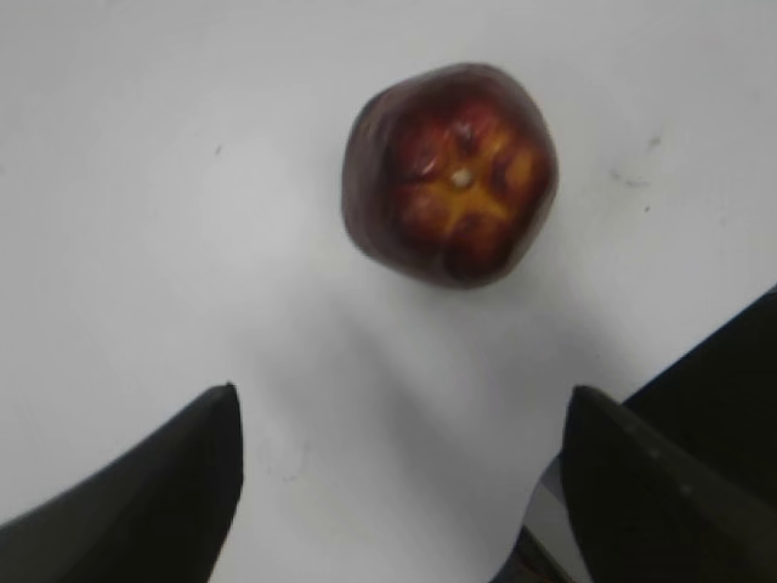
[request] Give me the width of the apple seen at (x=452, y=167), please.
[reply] around 6.7 centimeters
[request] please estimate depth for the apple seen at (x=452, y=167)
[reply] around 15.9 centimeters
